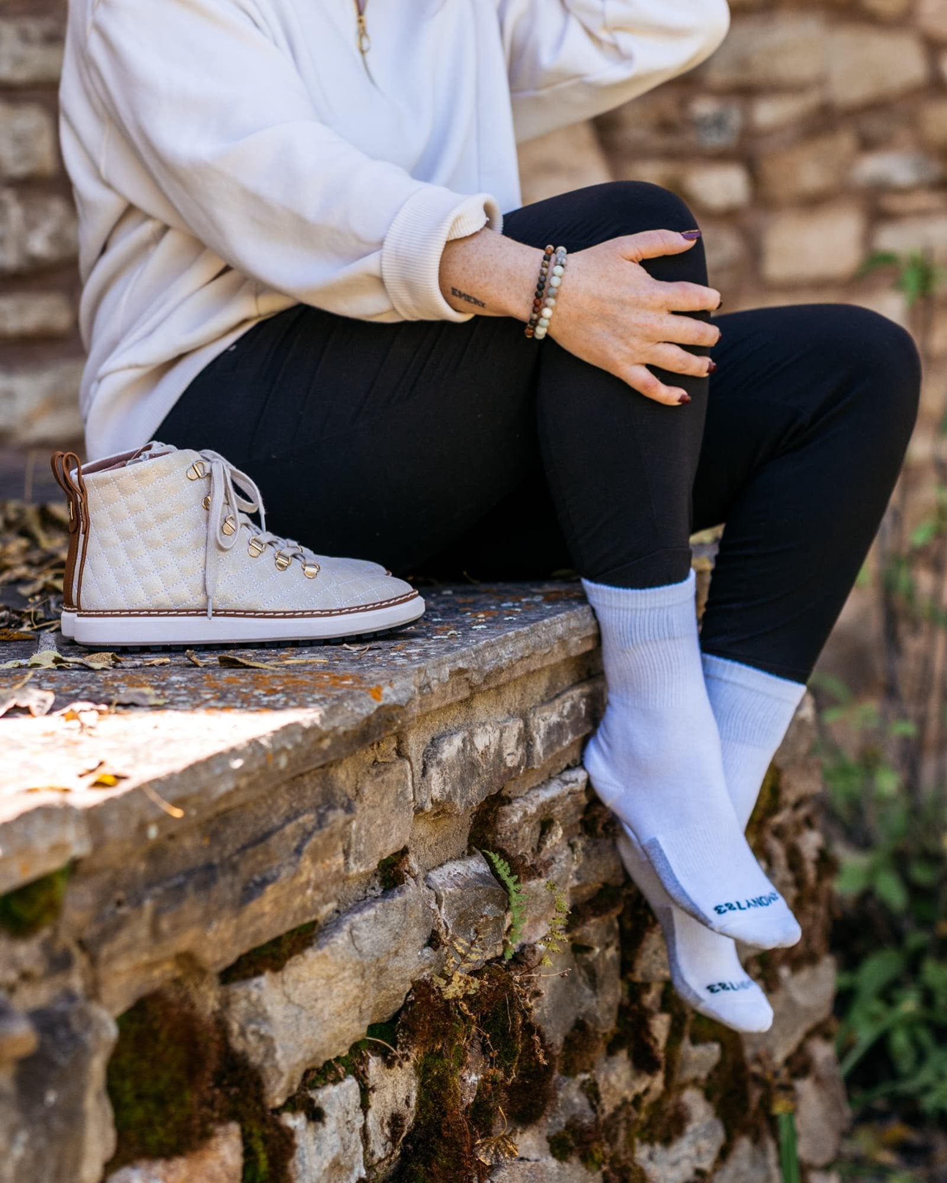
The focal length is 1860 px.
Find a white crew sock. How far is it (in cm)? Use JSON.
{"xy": [675, 763], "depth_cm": 145.9}
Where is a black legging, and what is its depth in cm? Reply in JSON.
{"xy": [581, 441], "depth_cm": 141.1}
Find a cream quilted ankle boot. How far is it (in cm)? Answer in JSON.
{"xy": [201, 562], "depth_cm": 133.4}
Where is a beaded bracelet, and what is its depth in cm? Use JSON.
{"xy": [541, 293], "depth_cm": 138.1}
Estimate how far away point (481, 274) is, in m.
1.382
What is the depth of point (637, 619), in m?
1.461
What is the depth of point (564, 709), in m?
1.517
